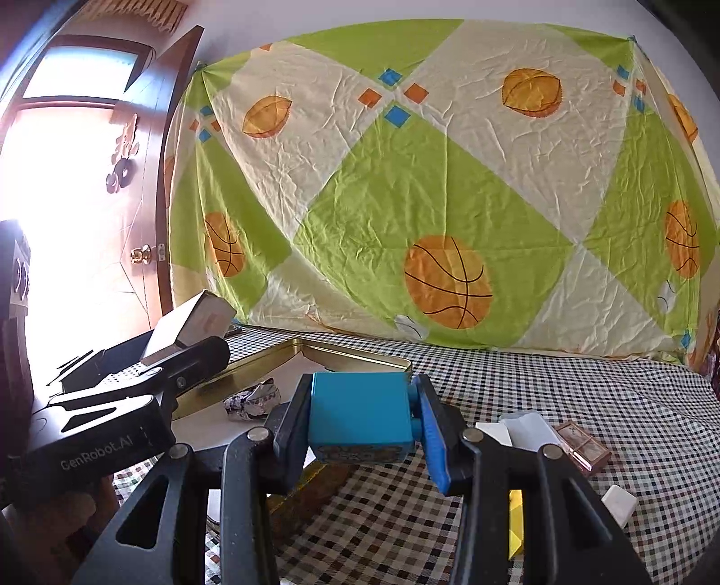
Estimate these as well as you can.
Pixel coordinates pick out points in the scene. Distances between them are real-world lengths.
The direct distance between pixel (299, 272) and pixel (340, 529) works out to 494 mm.
From the viewpoint of this photo, pixel (283, 96) is 467 mm away.
The depth of pixel (294, 112) is 468 mm.
From where the picture was taken, pixel (340, 529) is about 152 mm away.
From the lens, pixel (299, 272) is about 569 mm away.
